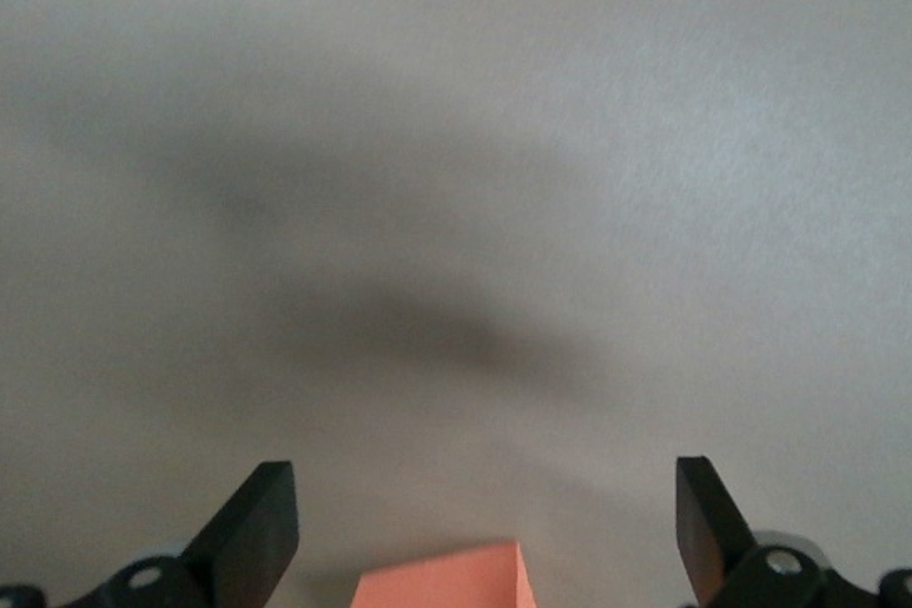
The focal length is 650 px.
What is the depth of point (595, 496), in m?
0.24
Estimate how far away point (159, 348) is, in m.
0.23
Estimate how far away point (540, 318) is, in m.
0.23
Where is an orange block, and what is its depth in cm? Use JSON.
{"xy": [476, 588], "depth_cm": 22.2}
